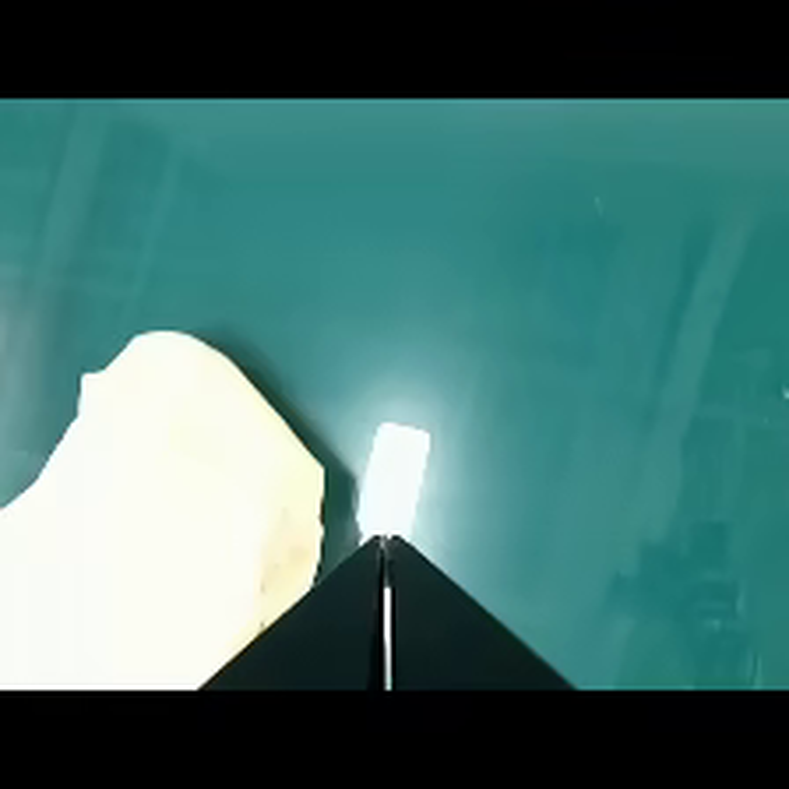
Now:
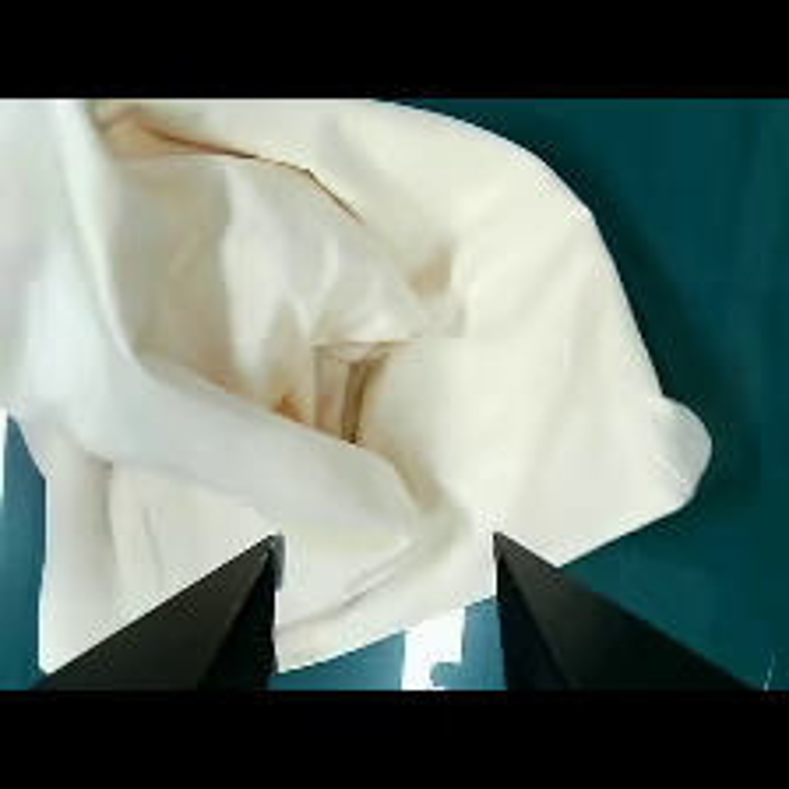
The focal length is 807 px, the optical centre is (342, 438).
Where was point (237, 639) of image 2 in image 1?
on the gripper
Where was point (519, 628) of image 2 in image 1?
on the gripper
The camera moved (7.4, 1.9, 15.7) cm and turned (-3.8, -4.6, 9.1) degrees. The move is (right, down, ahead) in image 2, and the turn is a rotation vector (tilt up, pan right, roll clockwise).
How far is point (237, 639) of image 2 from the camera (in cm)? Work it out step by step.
Same point in image 1: it moves with the camera, so can't triangulate
Estimated depth ≈ 13.4 cm
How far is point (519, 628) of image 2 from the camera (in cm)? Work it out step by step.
Same point in image 1: it moves with the camera, so can't triangulate
Estimated depth ≈ 14.3 cm
